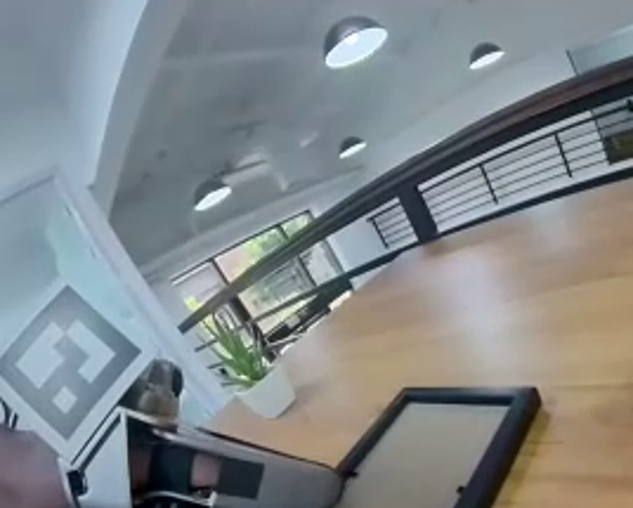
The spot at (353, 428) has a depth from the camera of 0.9 ft.
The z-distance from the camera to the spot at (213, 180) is 16.8 ft.
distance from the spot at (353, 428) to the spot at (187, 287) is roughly 18.3 ft
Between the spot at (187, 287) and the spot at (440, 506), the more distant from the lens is the spot at (187, 287).
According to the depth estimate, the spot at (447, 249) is 2.3 ft from the camera.
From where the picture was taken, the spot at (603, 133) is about 14.2 ft away.
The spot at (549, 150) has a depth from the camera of 15.7 ft.
